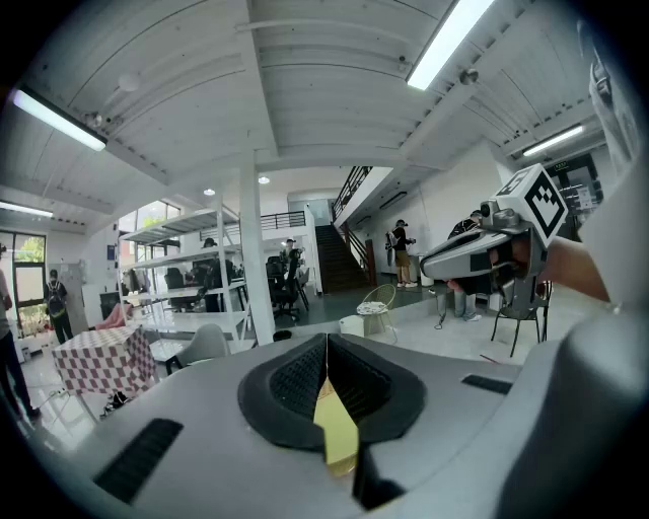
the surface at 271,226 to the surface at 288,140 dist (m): 5.88
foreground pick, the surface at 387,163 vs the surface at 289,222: surface at 387,163
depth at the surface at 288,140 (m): 1.78
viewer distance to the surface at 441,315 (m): 2.12
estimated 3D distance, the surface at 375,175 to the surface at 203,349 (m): 3.90
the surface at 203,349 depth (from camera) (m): 0.90
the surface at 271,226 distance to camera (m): 7.23
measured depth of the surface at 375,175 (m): 3.04
